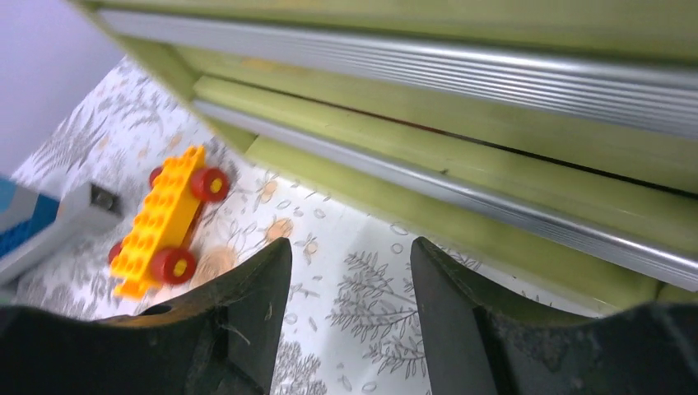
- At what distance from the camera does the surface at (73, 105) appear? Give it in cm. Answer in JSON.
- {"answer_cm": 46.0}
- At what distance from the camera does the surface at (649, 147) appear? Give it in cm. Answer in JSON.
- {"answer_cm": 8.9}
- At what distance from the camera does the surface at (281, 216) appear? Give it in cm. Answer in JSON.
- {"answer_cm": 24.5}
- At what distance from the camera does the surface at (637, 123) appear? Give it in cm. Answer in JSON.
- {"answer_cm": 7.4}
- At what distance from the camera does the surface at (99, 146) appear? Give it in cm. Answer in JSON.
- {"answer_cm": 38.5}
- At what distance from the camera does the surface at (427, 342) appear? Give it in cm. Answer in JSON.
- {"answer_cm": 11.8}
